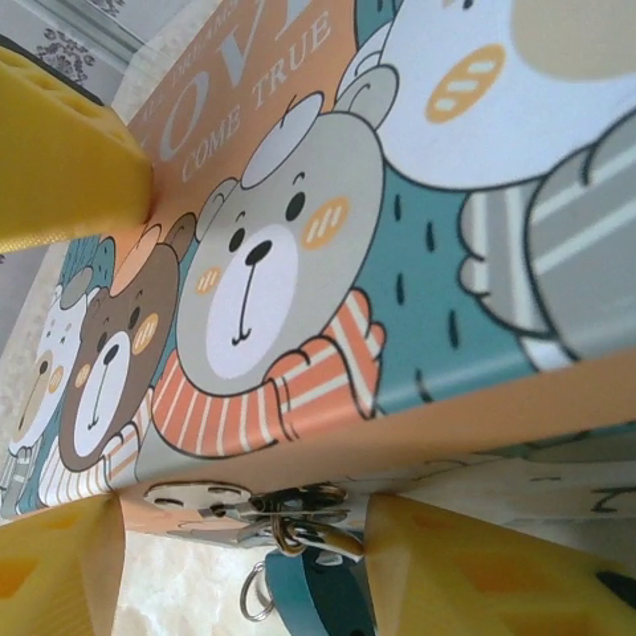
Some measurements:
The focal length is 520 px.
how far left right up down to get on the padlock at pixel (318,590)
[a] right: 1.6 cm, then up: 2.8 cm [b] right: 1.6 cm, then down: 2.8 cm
b
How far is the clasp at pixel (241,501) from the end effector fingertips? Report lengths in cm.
1.3 cm
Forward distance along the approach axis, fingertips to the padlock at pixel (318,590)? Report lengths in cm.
0.7 cm
